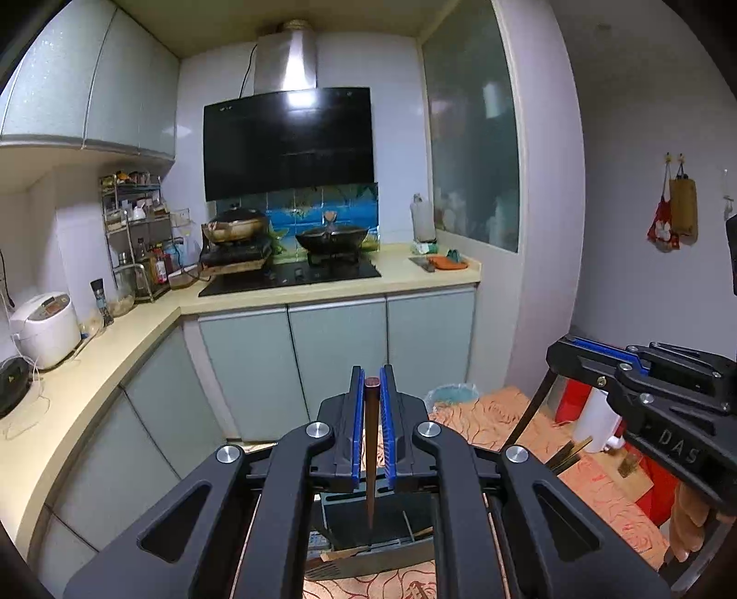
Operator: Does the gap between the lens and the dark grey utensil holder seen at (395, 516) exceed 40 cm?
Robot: no
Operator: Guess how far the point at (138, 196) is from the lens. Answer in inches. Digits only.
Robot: 37.4
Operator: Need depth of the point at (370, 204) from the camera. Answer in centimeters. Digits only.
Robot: 145.4
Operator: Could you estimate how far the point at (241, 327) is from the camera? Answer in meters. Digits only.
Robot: 0.989
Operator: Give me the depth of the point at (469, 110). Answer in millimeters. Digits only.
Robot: 908
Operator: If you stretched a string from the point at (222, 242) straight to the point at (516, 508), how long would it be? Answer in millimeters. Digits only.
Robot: 1242
